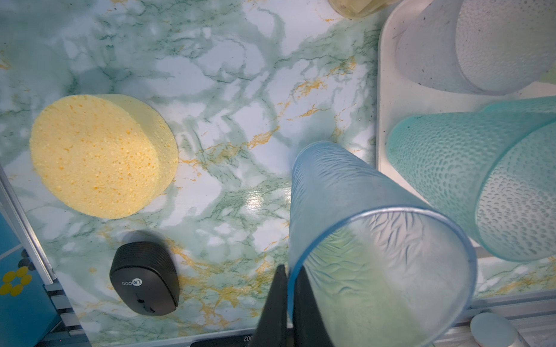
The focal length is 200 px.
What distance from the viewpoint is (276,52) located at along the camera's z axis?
18.1cm

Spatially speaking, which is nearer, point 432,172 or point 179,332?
point 432,172

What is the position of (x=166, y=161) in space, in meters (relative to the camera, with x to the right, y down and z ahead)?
(-0.103, -0.011, 0.192)

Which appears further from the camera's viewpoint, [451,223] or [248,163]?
[248,163]

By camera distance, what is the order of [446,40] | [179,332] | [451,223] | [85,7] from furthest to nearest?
[179,332], [85,7], [446,40], [451,223]

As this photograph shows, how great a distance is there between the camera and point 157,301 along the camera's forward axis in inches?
9.63

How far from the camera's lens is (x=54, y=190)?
187 millimetres

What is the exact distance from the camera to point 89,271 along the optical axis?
26.1cm

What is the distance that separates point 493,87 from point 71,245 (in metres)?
0.41

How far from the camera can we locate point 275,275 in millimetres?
82

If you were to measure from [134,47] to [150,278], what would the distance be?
215mm

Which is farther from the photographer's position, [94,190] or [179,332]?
[179,332]

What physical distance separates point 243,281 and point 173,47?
0.839 ft

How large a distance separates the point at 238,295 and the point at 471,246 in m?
0.26

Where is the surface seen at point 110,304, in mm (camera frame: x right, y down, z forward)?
(-211, 154, 278)

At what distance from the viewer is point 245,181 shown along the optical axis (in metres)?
0.22

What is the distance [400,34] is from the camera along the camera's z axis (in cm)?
16.9

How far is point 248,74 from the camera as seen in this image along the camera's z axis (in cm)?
18.8

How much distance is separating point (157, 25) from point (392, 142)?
240 millimetres

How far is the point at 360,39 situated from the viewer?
176mm

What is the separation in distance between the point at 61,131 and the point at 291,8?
0.21m

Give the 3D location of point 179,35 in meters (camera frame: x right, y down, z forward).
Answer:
(-0.088, -0.116, 0.177)

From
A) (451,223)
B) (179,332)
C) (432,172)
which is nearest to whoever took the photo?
(451,223)
